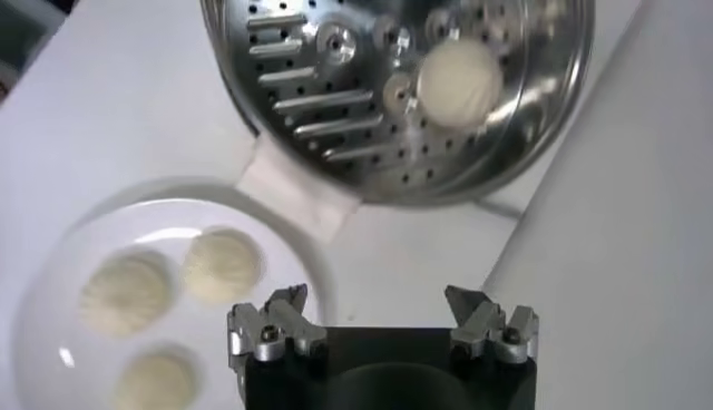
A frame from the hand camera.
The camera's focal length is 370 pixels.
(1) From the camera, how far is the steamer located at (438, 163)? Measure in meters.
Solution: About 0.341m.
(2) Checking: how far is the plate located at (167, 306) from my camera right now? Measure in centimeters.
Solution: About 41.7cm.
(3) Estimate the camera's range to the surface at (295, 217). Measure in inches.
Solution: About 10.5in.
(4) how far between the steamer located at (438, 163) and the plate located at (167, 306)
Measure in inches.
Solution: About 13.3in.
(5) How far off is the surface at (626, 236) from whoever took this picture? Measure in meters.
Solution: About 0.549m.
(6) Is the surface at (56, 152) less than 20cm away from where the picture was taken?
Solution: No.
